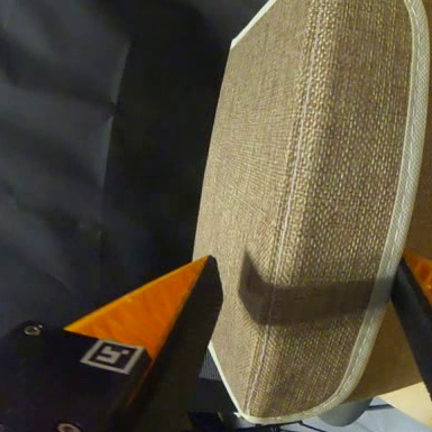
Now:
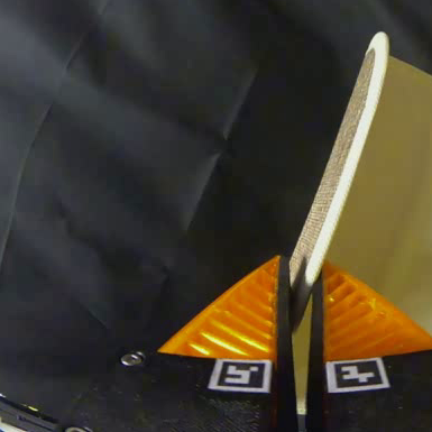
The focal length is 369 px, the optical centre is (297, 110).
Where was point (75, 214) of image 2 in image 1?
[21, 191]
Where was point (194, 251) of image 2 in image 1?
[114, 204]
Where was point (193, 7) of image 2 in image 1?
[72, 5]
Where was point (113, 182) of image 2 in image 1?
[41, 158]
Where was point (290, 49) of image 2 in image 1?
[153, 22]
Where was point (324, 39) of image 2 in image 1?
[188, 5]
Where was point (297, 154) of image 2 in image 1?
[176, 107]
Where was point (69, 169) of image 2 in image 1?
[8, 156]
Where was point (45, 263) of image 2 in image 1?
[9, 239]
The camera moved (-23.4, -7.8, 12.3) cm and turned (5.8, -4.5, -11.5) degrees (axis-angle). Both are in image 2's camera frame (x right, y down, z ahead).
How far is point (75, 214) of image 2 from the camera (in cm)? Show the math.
Same point in image 1: (21, 191)
Lens distortion: too large to triangulate
Depth by eye ~ 66.6 cm
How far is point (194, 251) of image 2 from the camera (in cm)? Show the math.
Same point in image 1: (114, 204)
Lens distortion: too large to triangulate
Depth by eye ~ 71.6 cm
